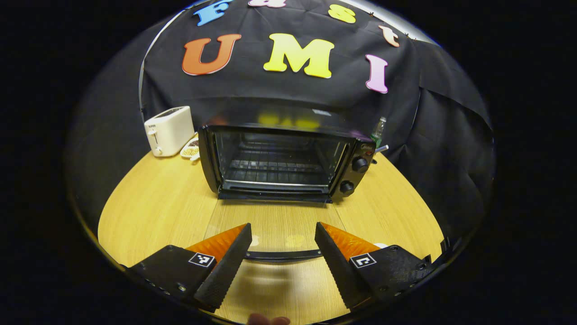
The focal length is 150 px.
[INFO] measured depth of the surface at (401,155): 0.810 m
[INFO] est. distance the surface at (323,79) to the surface at (234,79): 0.425 m
[INFO] the surface at (371,206) rearward offset from the surface at (257,260): 0.148 m
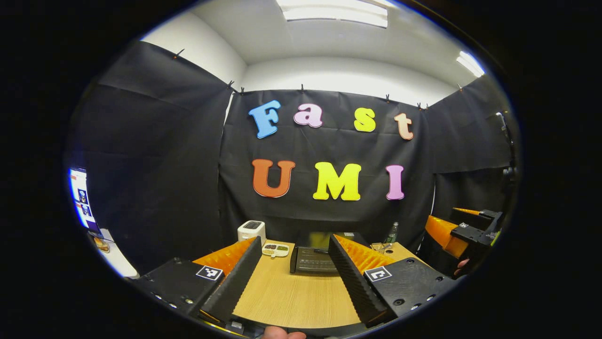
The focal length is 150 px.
[INFO] measured depth of the surface at (356,275): 0.067 m
[INFO] est. distance the surface at (292,60) to the surface at (250,77): 0.604 m
[INFO] the surface at (292,60) rearward offset from the surface at (189,245): 0.749 m
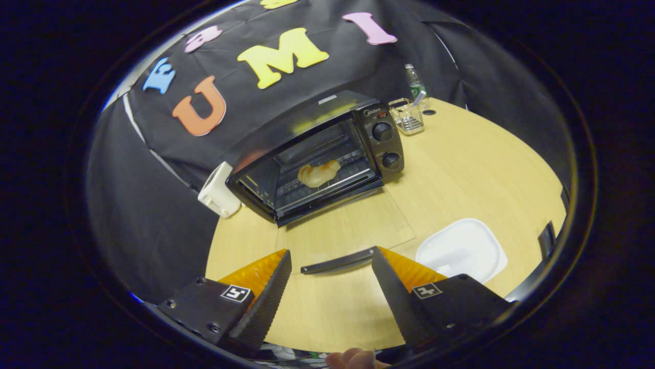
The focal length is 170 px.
[INFO] measured depth of the surface at (369,303): 0.189 m
[INFO] est. distance the surface at (345,167) to the surface at (236,199): 0.462 m
[INFO] the surface at (430,177) rearward offset from the surface at (417,228): 0.061 m
